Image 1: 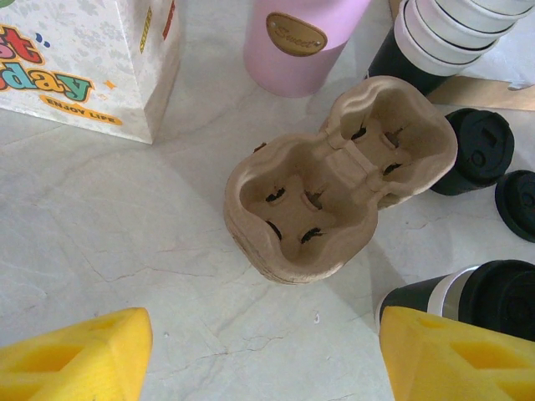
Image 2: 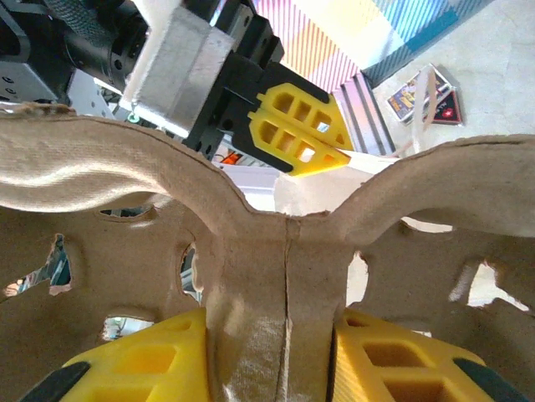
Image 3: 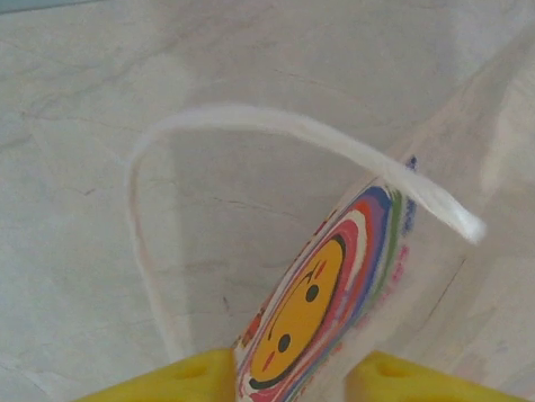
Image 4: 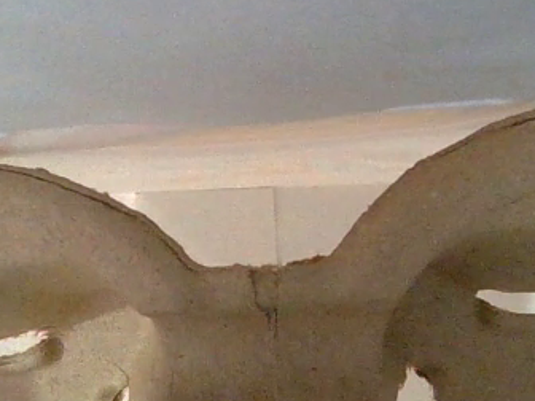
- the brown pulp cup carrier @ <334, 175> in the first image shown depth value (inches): 10
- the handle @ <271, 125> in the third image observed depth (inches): 14
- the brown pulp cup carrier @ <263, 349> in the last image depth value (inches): 3
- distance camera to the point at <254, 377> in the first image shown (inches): 11
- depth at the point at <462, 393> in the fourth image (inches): 4
